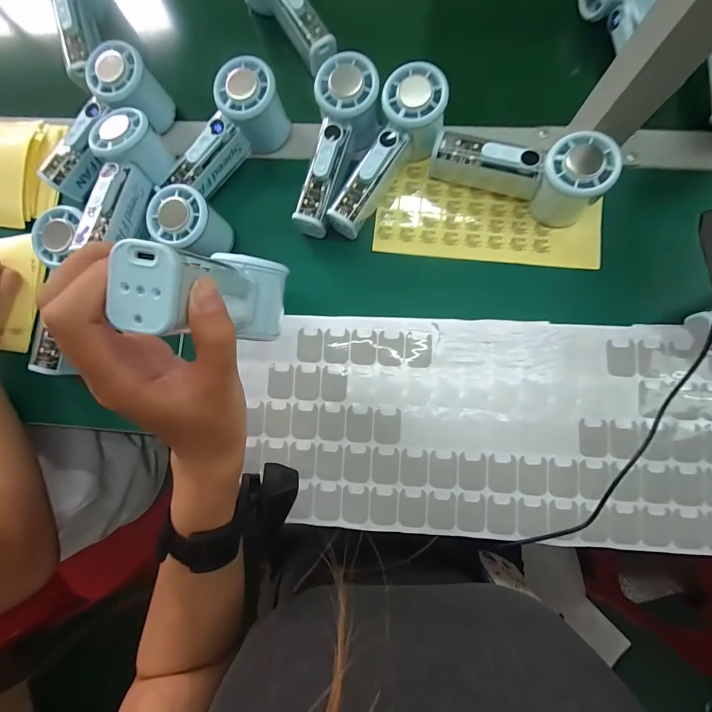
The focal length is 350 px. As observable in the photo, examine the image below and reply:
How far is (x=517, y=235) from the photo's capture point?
347 millimetres

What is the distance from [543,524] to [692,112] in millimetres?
428

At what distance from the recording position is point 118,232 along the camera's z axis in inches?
12.27

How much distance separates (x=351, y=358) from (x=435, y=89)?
0.819ft

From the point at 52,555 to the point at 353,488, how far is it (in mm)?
305

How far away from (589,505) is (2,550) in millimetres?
496

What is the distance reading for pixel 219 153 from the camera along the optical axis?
1.114 feet

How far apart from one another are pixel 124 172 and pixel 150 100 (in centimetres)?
9.9

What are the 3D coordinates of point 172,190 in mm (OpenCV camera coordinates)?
(-165, -148, 313)

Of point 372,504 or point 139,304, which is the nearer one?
point 139,304

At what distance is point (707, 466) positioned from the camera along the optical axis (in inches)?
12.13

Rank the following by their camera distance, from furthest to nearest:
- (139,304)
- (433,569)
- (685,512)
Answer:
(433,569), (685,512), (139,304)

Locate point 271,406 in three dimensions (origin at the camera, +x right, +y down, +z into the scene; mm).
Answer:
(-82, 49, 342)

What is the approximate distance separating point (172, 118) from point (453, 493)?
1.591 feet

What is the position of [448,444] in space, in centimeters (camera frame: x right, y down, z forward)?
(8.7, 8.3, 32.9)

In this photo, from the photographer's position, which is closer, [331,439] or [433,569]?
[331,439]

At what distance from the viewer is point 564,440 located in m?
0.32

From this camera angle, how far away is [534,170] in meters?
0.31

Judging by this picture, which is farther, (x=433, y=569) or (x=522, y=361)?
(x=433, y=569)

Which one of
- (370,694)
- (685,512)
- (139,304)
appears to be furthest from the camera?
(685,512)

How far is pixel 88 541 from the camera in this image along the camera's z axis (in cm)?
44.7

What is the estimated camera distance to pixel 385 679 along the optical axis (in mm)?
191

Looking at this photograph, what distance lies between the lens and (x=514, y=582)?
1.266 ft
